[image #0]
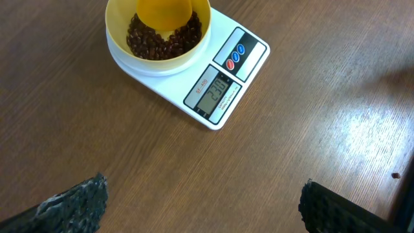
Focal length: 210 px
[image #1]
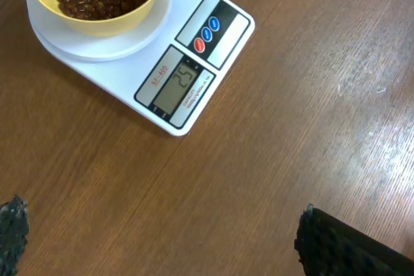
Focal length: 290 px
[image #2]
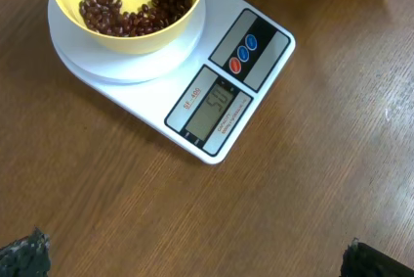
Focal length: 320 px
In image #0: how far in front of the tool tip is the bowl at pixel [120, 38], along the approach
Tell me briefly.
Close to 201 millimeters.
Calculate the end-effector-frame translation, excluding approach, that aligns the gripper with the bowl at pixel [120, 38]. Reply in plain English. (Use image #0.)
107 millimeters to the left and 45 millimeters up, then it's aligned.
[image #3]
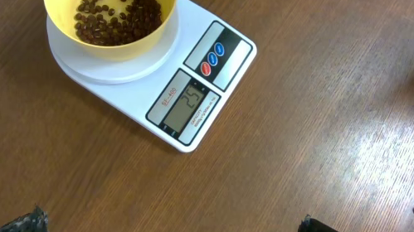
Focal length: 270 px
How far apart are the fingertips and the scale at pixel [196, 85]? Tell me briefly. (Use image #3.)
That's about 217 millimeters.
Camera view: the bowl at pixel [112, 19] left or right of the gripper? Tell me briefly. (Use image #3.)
Hmm, left.
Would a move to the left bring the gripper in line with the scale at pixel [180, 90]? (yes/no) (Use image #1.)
no
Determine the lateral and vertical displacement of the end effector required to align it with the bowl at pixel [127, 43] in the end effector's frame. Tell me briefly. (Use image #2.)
Jog 54 millimeters to the left and 36 millimeters up.
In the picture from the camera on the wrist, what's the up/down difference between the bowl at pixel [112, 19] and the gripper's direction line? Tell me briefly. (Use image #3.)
Just 58 millimeters up.
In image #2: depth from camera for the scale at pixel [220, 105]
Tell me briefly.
Depth: 290 millimeters.
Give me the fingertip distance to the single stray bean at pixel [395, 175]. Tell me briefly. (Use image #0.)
Distance is 330 millimeters.
